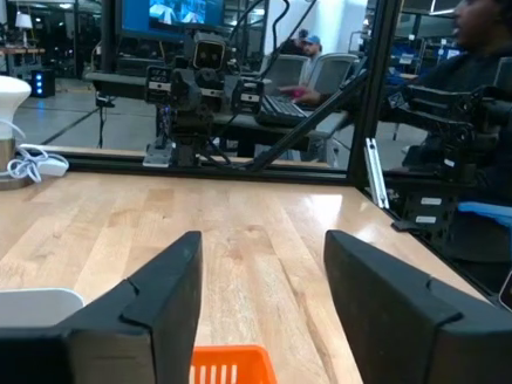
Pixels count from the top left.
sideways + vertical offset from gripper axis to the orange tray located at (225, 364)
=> Left: 0.5 inches / down: 6.4 inches.
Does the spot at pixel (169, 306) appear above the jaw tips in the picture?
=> No.
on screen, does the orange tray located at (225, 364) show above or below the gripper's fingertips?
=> Below.
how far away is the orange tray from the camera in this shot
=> 10.7 inches.
